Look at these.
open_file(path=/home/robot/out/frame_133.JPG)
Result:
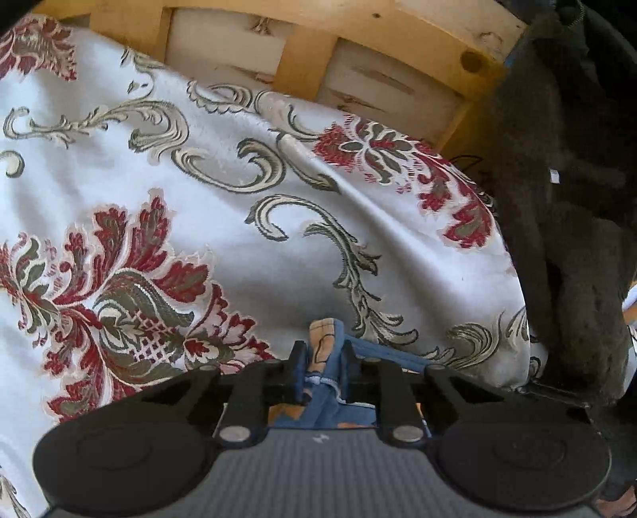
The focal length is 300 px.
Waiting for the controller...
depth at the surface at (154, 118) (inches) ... 7
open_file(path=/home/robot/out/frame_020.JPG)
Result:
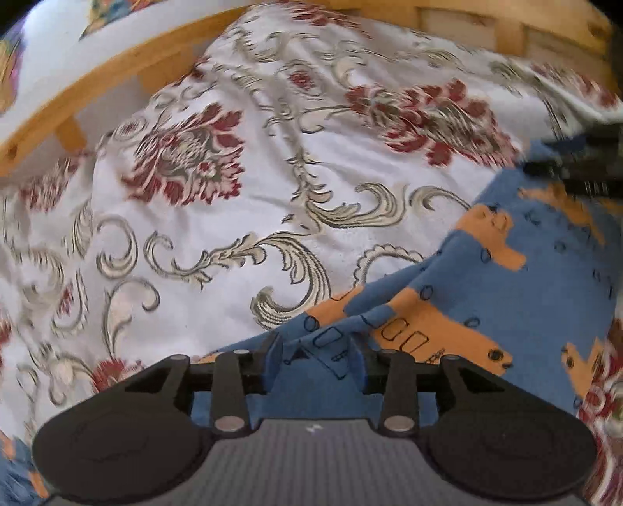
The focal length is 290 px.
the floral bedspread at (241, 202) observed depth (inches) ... 10
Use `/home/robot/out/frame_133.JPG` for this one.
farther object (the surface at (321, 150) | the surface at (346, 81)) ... surface at (346, 81)
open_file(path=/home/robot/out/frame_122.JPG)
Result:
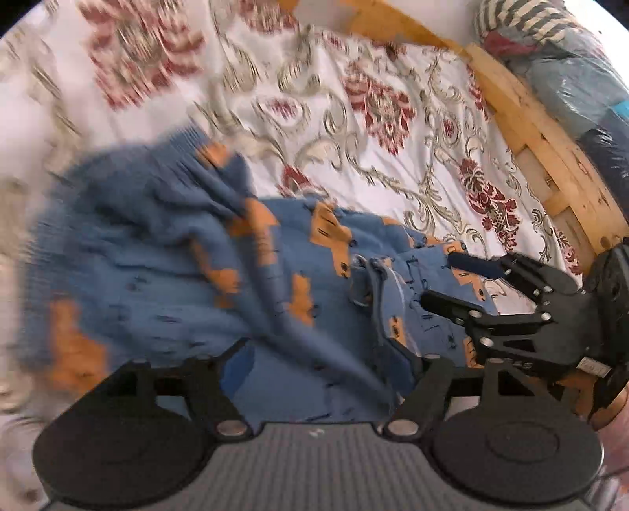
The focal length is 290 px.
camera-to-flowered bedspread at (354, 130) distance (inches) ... 14
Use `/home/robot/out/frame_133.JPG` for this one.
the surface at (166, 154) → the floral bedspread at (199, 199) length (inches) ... 2
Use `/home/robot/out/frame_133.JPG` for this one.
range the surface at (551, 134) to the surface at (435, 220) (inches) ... 6
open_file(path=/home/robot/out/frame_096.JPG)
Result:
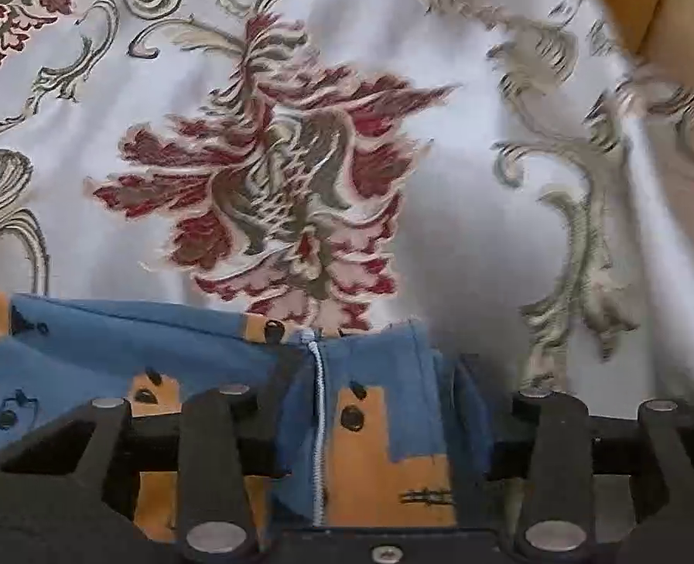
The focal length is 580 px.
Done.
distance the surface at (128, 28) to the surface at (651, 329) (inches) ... 13
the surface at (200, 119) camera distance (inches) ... 10
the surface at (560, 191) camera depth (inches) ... 6
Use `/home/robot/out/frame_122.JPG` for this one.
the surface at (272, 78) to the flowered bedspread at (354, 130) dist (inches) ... 5
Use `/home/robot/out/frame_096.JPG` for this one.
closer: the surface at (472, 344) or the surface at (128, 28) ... surface at (472, 344)
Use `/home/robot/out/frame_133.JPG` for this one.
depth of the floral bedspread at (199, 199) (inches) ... 6
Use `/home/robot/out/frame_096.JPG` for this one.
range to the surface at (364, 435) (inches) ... 6
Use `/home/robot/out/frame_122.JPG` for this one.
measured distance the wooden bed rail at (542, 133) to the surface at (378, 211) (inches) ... 24
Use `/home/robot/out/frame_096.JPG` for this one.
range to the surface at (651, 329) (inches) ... 5
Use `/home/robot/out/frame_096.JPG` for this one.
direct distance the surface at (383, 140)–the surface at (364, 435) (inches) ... 5
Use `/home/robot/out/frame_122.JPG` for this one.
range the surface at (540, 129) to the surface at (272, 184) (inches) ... 29
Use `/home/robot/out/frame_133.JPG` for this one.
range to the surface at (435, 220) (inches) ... 7
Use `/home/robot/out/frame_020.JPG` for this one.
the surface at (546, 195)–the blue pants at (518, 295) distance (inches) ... 4
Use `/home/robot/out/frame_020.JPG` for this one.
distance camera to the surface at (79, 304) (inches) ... 7
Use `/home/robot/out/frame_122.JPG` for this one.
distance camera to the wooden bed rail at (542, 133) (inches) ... 21
